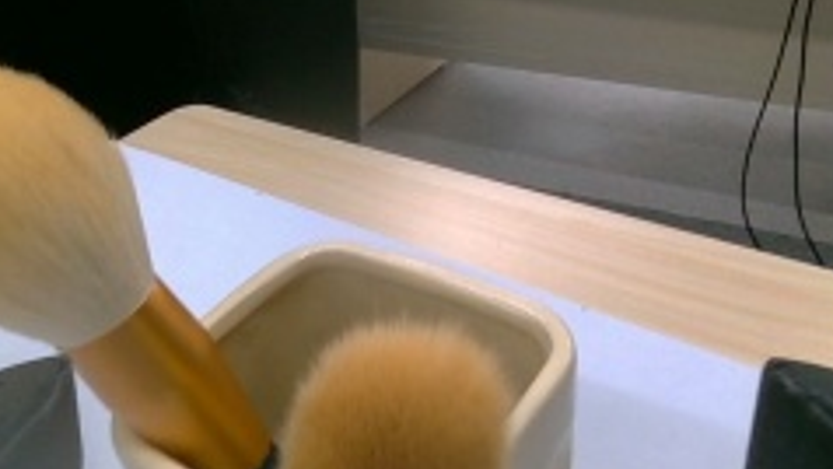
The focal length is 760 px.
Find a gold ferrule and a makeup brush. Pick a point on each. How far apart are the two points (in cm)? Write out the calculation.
Gold ferrule: pixel (155, 369), depth ≈ 14.4 cm
Makeup brush: pixel (390, 467), depth ≈ 9.1 cm
Difference in the image plane ≈ 4.2 cm
Depth difference = 14.4 − 9.1 = 5.3 cm
Total distance = √(difference in the image plane² + depth difference²) = √(4.2² + 5.3²) = 6.8 cm
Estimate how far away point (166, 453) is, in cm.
15.5
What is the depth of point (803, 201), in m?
1.312
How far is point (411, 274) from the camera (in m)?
0.186
